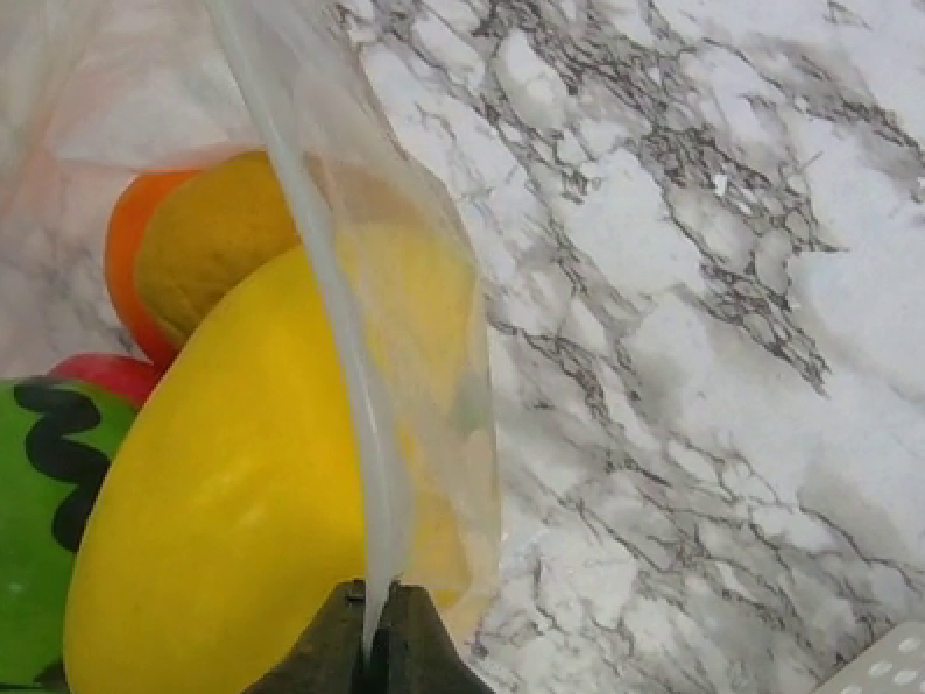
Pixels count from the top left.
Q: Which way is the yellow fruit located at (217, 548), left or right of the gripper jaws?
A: left
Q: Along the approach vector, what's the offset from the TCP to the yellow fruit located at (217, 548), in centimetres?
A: 1.3
